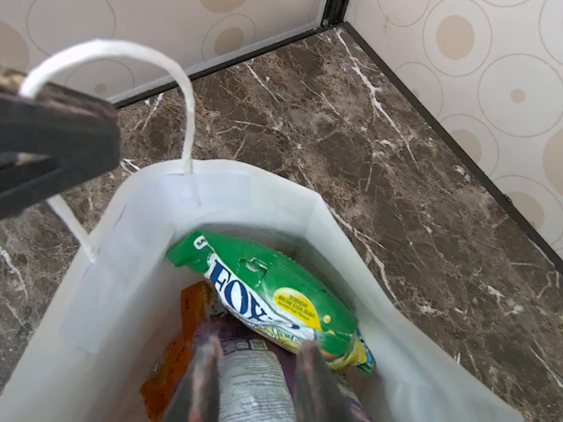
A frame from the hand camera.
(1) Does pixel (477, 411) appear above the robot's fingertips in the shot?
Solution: no
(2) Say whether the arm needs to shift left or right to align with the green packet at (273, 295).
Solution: right
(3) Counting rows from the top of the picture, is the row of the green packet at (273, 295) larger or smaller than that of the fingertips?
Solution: smaller
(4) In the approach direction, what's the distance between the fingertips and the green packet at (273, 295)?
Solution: around 85 mm
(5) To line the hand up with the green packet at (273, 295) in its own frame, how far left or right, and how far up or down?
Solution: right 11 mm, down 65 mm
